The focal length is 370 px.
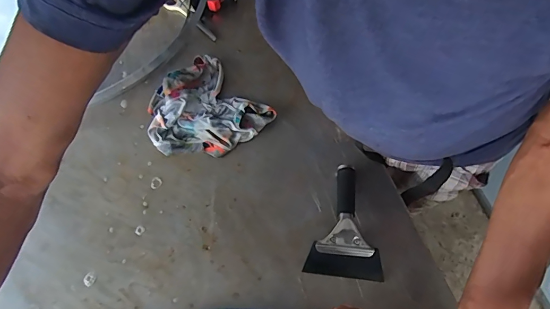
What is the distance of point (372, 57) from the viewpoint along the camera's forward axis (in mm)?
319

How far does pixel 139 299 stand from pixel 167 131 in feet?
0.925

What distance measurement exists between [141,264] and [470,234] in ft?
3.913

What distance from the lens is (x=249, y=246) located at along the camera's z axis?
1.928ft

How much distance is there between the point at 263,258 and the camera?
583mm

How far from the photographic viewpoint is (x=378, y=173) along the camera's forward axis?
64.9 centimetres

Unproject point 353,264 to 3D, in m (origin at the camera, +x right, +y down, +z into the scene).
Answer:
(0.123, 0.172, 0.573)

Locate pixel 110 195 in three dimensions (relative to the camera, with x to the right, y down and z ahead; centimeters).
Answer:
(-28.3, 7.0, 63.1)

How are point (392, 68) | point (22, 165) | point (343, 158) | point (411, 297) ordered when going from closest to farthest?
point (22, 165), point (392, 68), point (411, 297), point (343, 158)

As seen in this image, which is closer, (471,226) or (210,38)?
(210,38)

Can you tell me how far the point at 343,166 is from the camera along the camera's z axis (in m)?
0.626

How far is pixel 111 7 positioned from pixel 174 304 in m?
0.455

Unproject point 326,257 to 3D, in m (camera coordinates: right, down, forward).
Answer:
(0.081, 0.162, 0.580)

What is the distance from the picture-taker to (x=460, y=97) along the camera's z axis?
1.138ft

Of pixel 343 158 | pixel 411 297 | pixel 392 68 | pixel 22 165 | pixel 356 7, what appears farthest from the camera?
pixel 343 158

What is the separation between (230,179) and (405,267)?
321 mm

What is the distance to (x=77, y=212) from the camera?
2.002 ft

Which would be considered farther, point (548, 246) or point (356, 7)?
point (548, 246)

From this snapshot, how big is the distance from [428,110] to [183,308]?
442 mm

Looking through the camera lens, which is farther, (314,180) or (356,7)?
(314,180)

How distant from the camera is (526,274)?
0.394 metres

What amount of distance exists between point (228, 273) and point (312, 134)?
27.8cm

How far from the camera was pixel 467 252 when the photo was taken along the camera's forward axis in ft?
4.273
